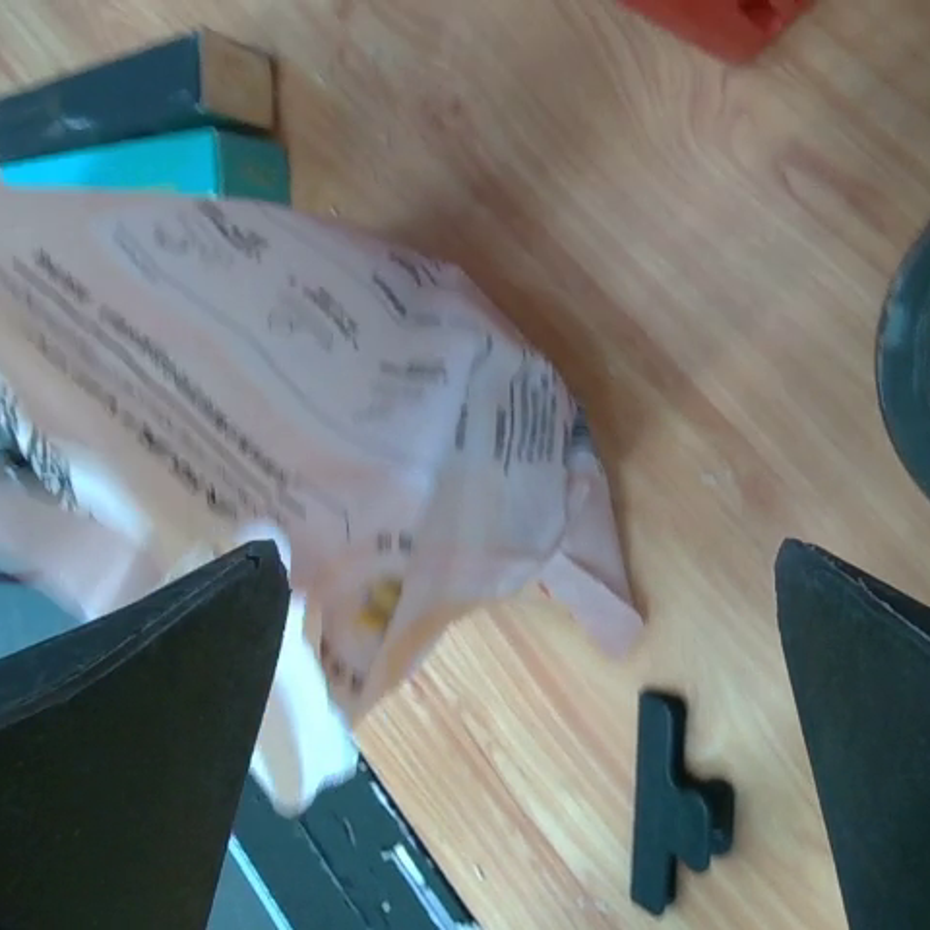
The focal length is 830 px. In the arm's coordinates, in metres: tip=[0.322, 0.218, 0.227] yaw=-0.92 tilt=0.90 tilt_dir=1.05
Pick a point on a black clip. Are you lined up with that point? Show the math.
Black clip: pixel (684, 808)
Where the gripper would land if it went straight down: (752, 471)
Offset right in the picture ≈ -0.024 m
Offset up in the picture ≈ -0.144 m
Picture right, in the arm's axes = (cos(yaw), sin(yaw)) = (cos(-0.92), sin(-0.92)) = (0.606, -0.796)
Picture up, in the arm's axes = (-sin(yaw), cos(yaw)) = (0.796, 0.606)
Move = offset right × picture right + offset up × picture up = -0.024 × (0.606, -0.796) + (-0.144) × (0.796, 0.606) = (-0.129, -0.068) m
Goal = tip + move = (0.322, 0.218) + (-0.129, -0.068) = (0.193, 0.150) m
Length of the move = √((-0.129)² + (-0.068)²) = 0.146 m
Lined up (within 0.02 m)? 0.146 ≥ 0.02, so no
